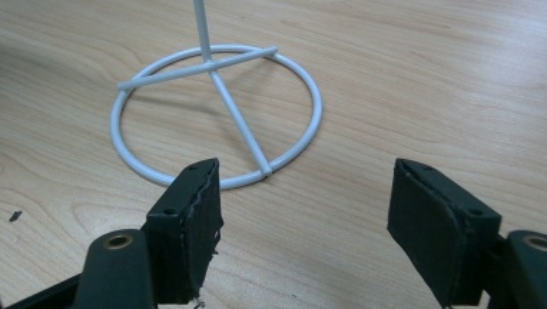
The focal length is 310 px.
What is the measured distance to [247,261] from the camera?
142mm

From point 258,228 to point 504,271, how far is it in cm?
10.6

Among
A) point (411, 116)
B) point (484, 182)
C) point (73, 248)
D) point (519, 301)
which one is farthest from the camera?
point (411, 116)

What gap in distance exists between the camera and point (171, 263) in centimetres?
6.9

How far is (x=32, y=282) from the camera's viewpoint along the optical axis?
0.14 m

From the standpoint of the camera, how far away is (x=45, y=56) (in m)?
0.25

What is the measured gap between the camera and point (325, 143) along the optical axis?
0.613ft

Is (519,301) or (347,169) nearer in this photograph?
(519,301)

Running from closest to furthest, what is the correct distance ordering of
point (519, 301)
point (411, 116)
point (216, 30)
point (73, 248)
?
point (519, 301) → point (73, 248) → point (411, 116) → point (216, 30)

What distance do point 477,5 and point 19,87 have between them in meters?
0.40

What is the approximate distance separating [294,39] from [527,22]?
21.9cm

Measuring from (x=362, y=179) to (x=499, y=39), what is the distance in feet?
0.68

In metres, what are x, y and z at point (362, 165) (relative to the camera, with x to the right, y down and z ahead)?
(0.051, 0.006, 0.177)

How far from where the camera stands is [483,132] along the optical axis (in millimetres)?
193

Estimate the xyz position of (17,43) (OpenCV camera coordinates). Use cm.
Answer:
(-21.0, -9.1, 25.9)

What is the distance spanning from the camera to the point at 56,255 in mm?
144

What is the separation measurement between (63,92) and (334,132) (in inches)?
7.42

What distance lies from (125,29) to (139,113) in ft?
0.38

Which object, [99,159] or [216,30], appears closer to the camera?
[99,159]

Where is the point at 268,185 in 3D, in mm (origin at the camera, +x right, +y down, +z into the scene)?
(-3, 17, 168)

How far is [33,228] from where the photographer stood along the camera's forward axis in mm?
153

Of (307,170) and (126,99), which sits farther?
(126,99)

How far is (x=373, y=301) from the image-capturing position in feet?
0.43
